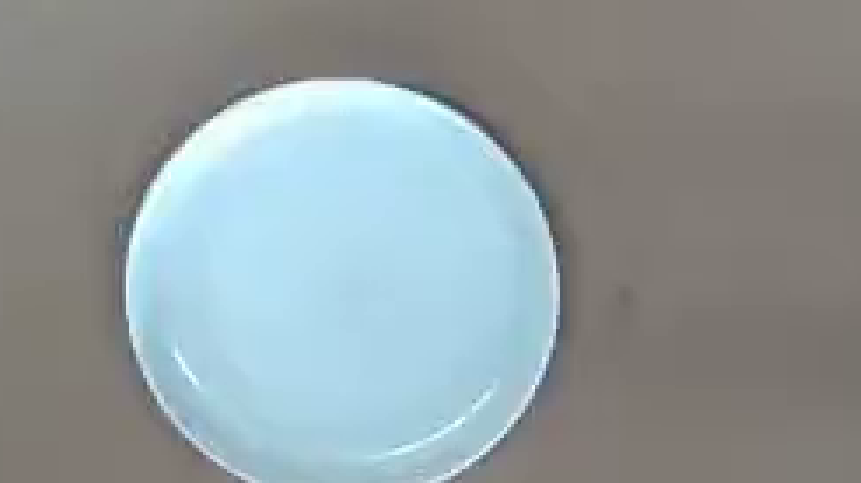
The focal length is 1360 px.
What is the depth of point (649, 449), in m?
0.612
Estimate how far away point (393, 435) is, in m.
0.601
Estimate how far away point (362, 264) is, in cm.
58.5
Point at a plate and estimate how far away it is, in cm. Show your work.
Position in the image: (337, 260)
Edge pixels: (127, 292), (558, 292)
Apparent span = 558 - 127 = 431 px
Real span ~ 18.4 cm
Depth = focal length * real span / apparent span = 1360 * 18.4 / 431 = 58.1 cm
